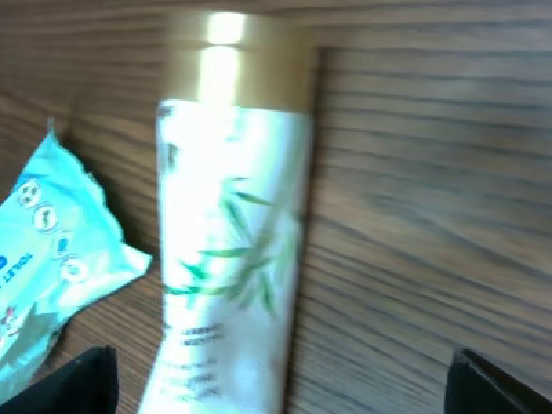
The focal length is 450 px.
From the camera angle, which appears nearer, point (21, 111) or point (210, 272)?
point (210, 272)

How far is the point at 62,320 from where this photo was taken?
21.6cm

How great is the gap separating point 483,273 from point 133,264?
0.441 feet

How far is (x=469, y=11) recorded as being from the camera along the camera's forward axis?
0.139 m

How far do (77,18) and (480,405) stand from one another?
22.8 centimetres

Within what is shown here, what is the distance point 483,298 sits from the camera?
0.466 ft

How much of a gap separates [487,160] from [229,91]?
82 millimetres

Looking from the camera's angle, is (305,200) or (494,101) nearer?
(494,101)

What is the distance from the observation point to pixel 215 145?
0.130m

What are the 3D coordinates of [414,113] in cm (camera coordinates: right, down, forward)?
(4.6, -3.1, 14.8)

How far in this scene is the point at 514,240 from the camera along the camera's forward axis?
13.7cm

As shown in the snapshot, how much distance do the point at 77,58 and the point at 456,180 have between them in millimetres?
182

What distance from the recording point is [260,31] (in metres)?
0.128

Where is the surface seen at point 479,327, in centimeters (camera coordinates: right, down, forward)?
(6.6, 3.9, 14.3)

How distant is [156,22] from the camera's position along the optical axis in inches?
7.64

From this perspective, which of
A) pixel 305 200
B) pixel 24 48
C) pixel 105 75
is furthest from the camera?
pixel 24 48

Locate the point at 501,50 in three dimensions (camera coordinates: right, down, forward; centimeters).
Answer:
(6.9, -4.8, 13.6)

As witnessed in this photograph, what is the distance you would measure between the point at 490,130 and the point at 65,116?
0.629 feet

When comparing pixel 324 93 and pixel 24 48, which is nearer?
pixel 324 93

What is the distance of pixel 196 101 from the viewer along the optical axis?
0.130m

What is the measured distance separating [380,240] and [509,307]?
0.045 metres

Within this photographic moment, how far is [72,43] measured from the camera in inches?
8.57

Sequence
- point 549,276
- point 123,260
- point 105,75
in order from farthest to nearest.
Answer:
point 105,75
point 123,260
point 549,276
